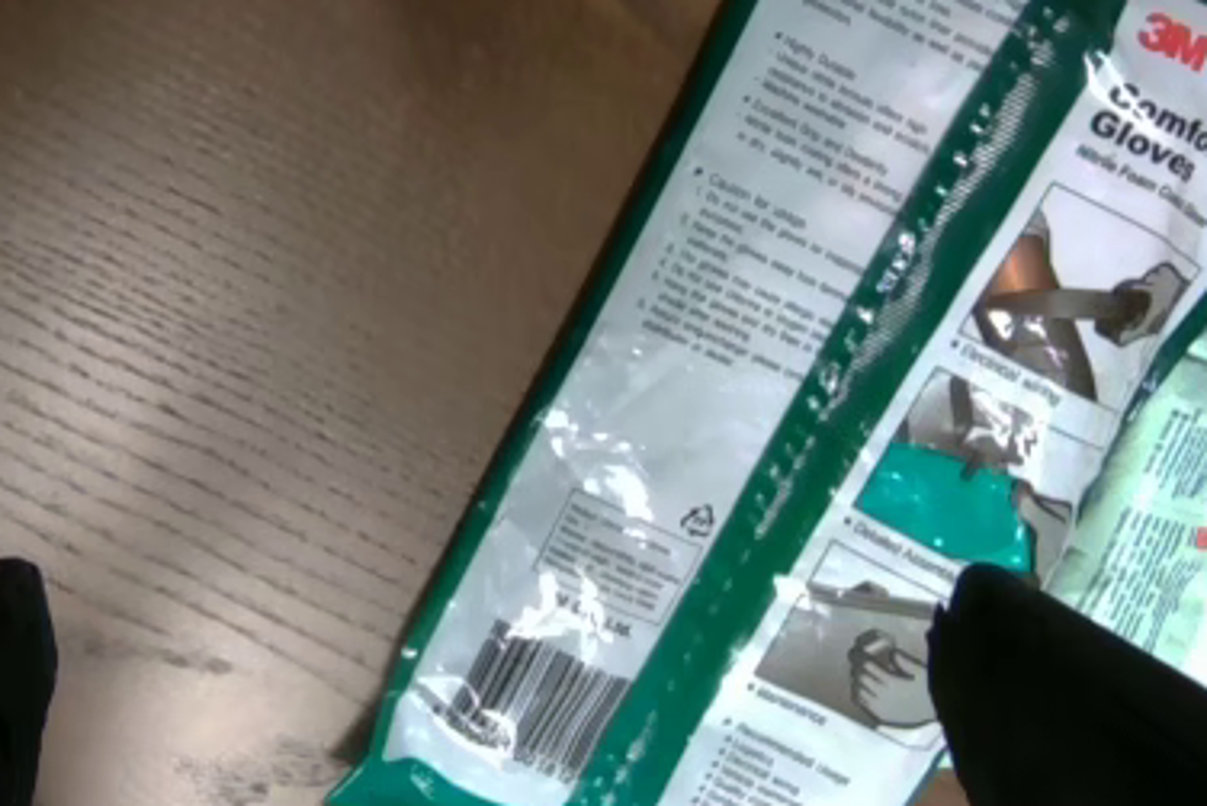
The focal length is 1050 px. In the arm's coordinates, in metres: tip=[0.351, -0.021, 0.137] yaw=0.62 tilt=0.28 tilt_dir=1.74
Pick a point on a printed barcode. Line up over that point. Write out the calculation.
Printed barcode: at (537, 701)
Where the gripper would land: (401, 271)
Offset right in the image ≈ 0.031 m
Offset up in the image ≈ -0.104 m
Image right, in the arm's axes = (cos(yaw), sin(yaw)) = (cos(0.62), sin(0.62)) = (0.814, 0.581)
Image up, in the arm's axes = (-sin(yaw), cos(yaw)) = (-0.581, 0.814)
Move = offset right × image right + offset up × image up = 0.031 × (0.814, 0.581) + (-0.104) × (-0.581, 0.814) = (0.086, -0.067) m
Target = tip + move = (0.351, -0.021) + (0.086, -0.067) = (0.437, -0.088) m
Length of the move = √(0.086² + (-0.067)²) = 0.109 m
Lined up already (within 0.02 m)? 0.109 ≥ 0.02, so no
